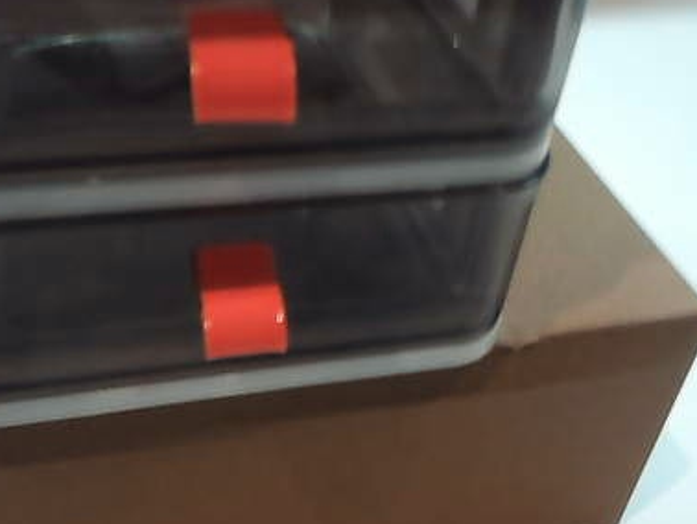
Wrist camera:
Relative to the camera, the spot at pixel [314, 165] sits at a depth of 16.2 cm.
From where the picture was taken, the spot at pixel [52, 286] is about 16.4 cm away.
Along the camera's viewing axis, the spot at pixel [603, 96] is 53.4 cm out.
